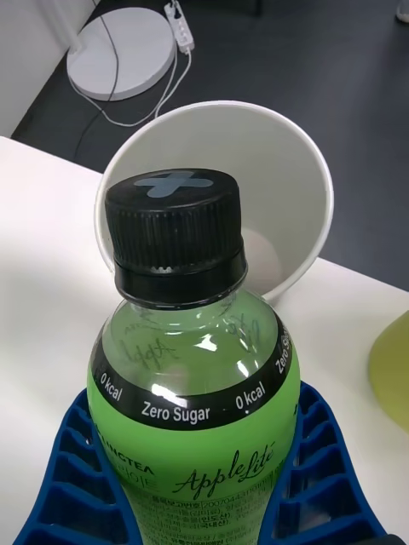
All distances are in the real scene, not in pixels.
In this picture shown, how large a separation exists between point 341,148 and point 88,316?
1239 mm

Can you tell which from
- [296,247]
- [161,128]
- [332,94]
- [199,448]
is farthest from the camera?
[332,94]

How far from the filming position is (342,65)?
1.467 metres

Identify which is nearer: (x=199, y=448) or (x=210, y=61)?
(x=199, y=448)

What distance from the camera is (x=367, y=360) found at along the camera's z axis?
0.437 m

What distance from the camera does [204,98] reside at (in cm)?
152.4

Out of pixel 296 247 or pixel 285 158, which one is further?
pixel 296 247

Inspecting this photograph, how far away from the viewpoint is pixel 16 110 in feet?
5.273

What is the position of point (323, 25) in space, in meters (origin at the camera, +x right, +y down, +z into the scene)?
(0.573, -1.175, 1.560)

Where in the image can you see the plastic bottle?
(192, 382)

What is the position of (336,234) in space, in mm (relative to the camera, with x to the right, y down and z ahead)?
(495, -148, 1223)

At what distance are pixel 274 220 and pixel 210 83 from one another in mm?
1379

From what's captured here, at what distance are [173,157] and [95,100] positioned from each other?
153.2 centimetres

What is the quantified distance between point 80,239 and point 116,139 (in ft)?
3.703

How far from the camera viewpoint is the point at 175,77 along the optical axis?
159.2cm

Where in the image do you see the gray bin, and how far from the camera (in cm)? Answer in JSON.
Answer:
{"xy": [280, 171], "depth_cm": 35.8}

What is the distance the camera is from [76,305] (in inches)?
20.84

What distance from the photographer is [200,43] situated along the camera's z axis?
1644 millimetres

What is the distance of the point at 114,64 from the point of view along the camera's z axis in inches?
63.41

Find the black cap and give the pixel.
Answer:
(175,226)
